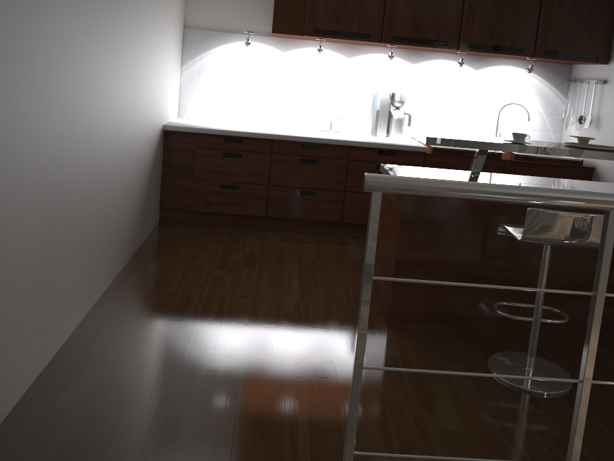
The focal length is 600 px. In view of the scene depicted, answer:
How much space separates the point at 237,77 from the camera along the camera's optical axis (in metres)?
5.20

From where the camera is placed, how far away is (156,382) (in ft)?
8.64

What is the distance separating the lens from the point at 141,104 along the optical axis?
3855mm

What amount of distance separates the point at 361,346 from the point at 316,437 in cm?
57

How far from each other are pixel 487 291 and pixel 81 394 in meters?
2.06

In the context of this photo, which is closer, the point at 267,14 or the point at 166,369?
the point at 166,369

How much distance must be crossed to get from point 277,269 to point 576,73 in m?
3.26

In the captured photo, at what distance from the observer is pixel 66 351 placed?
2.81 m

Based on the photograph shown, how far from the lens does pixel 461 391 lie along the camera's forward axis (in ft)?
9.16

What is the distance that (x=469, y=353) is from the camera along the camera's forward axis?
3160mm

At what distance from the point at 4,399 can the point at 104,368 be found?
0.47 m

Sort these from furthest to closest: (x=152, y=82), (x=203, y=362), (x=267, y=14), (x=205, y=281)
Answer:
(x=267, y=14)
(x=152, y=82)
(x=205, y=281)
(x=203, y=362)

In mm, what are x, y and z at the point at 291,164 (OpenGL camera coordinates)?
(-127, 531, -4797)

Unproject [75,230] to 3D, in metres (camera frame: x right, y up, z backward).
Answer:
(-1.08, 0.00, -2.84)

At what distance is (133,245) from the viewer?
4.10m

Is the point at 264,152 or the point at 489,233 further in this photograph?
the point at 264,152

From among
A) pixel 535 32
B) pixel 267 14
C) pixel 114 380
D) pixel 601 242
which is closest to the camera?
pixel 601 242

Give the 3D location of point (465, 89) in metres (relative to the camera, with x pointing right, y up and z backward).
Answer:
(1.43, 1.27, -5.31)

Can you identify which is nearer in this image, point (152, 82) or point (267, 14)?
point (152, 82)

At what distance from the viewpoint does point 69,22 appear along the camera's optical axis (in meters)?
2.41

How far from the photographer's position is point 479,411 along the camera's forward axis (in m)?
2.65

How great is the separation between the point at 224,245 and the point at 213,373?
184 cm

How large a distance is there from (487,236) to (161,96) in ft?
8.58
